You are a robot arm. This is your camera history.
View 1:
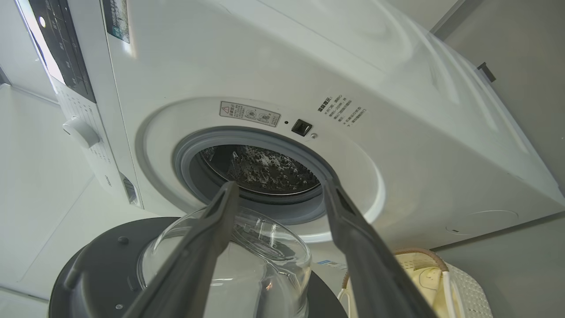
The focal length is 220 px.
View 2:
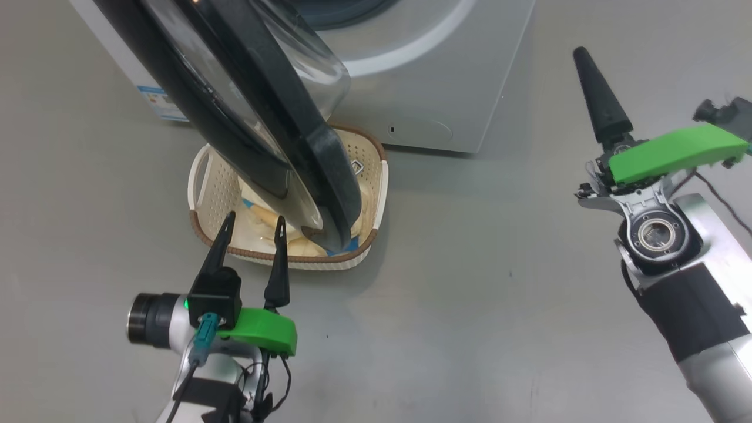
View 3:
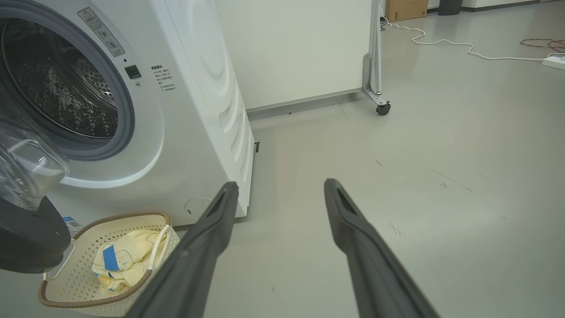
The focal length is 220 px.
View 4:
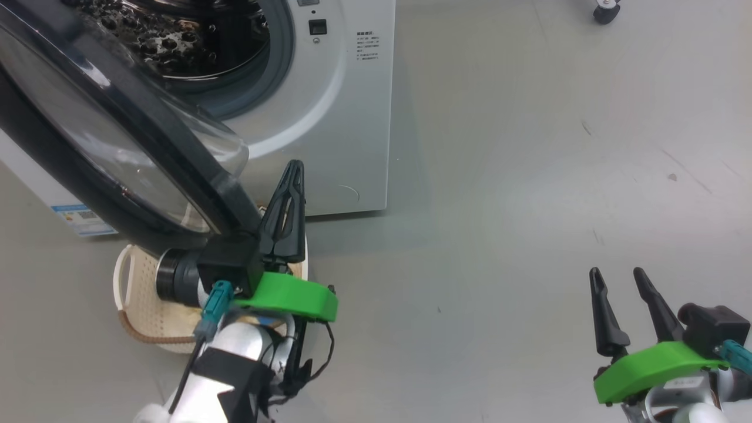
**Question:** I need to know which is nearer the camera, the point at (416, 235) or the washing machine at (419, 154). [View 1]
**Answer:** The closer one is the washing machine at (419, 154).

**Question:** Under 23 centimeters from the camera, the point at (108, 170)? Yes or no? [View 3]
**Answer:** No

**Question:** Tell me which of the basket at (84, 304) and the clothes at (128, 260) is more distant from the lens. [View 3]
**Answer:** The clothes, by depth.

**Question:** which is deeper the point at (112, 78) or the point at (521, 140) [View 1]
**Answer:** It's the point at (521, 140).

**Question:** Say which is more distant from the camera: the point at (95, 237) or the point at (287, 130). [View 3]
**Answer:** The point at (287, 130) is deeper.

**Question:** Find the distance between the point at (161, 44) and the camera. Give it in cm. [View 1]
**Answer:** I'd estimate 21 centimeters.

